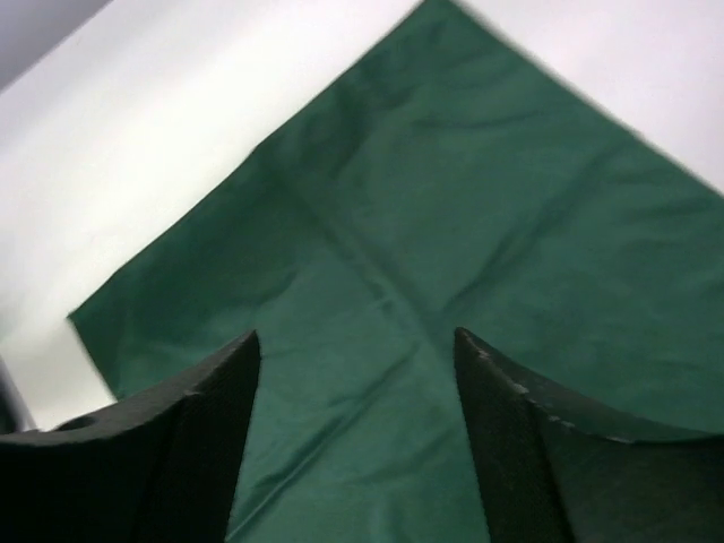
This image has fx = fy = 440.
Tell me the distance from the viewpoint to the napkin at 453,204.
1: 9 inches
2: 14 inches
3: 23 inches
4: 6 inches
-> 2
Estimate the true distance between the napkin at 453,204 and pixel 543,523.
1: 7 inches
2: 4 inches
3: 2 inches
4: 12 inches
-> 4
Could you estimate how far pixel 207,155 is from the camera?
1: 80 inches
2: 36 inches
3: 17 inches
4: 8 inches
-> 3
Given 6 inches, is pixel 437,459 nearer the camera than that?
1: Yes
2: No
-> 2
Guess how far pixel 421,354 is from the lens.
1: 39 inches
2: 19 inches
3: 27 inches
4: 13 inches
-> 4
